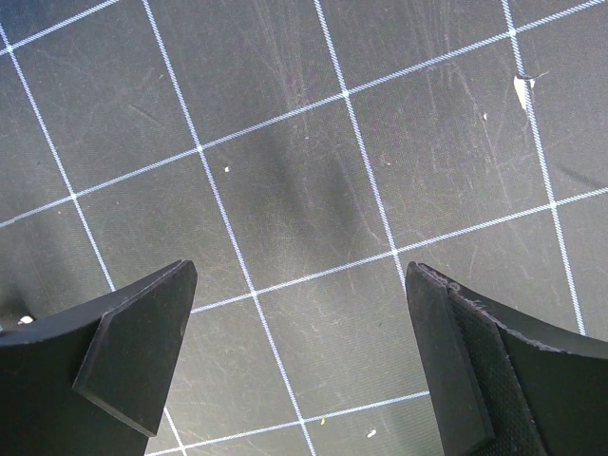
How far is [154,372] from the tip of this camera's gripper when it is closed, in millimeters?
63

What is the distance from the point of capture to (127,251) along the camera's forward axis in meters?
0.28

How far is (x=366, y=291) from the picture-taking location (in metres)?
0.26

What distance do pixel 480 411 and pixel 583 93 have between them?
0.732ft

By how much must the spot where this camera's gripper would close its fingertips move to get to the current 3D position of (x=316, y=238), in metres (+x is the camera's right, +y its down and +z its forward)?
(0.011, -0.010, 0.108)

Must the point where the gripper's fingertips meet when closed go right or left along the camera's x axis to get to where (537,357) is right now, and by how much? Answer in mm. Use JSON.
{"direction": "right", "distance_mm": 44}

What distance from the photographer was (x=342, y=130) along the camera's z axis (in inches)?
9.51

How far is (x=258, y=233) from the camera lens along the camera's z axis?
26.1 cm

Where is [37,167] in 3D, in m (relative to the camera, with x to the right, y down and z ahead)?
(-0.197, -0.044, 0.270)

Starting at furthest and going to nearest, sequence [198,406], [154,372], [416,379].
[198,406] > [416,379] > [154,372]

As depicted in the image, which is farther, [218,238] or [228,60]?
[218,238]

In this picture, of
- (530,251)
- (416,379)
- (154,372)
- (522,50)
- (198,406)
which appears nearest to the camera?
(154,372)

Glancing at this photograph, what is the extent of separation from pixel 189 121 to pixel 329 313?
0.17 meters

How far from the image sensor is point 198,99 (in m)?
0.25

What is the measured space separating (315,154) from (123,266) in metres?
0.17

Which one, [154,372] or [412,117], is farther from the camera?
[412,117]

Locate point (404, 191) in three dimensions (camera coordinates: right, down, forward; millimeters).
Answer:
(65, -24, 245)

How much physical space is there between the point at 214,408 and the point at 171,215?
15.6cm

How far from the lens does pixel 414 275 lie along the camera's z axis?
0.14 meters

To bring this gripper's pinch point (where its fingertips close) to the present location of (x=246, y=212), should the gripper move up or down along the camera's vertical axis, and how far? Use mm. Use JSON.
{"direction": "up", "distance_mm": 29}

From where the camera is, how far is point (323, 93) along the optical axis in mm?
239

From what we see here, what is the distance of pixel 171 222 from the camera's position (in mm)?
267

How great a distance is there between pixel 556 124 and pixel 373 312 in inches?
6.55

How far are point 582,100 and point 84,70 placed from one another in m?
0.32

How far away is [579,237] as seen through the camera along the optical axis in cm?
23.8

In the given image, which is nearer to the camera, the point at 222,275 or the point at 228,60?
the point at 228,60

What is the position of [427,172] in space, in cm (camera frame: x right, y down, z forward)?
(7.9, -3.6, 24.0)
